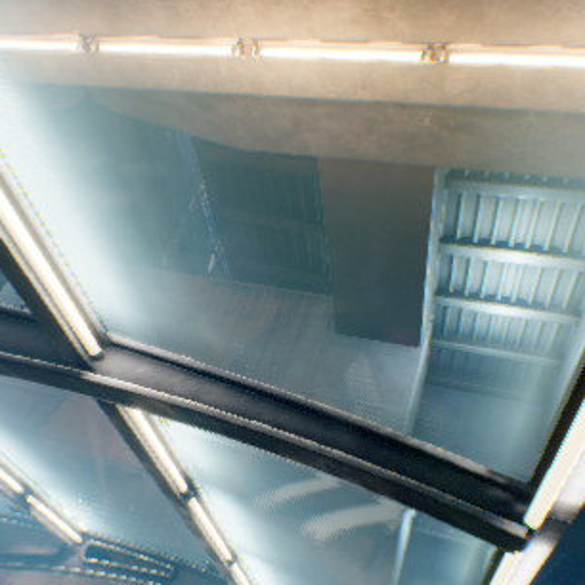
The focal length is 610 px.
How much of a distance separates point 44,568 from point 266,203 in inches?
374

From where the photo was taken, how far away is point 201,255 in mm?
20279

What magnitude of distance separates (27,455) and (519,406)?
13258 mm

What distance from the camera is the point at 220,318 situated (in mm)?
16168

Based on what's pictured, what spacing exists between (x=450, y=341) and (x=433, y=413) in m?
2.51

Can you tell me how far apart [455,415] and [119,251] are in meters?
10.9

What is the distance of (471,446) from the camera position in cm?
1679

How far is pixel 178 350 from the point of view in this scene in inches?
615

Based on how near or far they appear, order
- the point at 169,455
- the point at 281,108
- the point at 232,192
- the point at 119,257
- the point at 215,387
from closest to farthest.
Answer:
the point at 215,387 → the point at 169,455 → the point at 281,108 → the point at 232,192 → the point at 119,257

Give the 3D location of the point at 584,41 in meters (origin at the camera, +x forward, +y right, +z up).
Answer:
(7.37, 3.19, 2.71)

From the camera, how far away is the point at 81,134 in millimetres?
15468

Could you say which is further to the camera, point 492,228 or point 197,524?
point 492,228

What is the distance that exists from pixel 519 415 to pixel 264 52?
42.3ft

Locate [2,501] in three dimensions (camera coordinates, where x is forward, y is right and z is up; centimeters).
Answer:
(1327, -670, -485)

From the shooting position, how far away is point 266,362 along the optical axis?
49.4 ft

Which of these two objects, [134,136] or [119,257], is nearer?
[134,136]

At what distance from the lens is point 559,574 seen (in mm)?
26407

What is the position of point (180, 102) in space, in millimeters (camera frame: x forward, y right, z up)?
(10854, -1946, 3156)

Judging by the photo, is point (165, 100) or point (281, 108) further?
point (165, 100)

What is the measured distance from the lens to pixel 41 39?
9.53 metres

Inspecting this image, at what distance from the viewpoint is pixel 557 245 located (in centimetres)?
1343

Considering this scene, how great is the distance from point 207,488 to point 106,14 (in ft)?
29.8

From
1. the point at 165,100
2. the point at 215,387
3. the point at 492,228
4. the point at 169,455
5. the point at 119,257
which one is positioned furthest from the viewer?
the point at 119,257
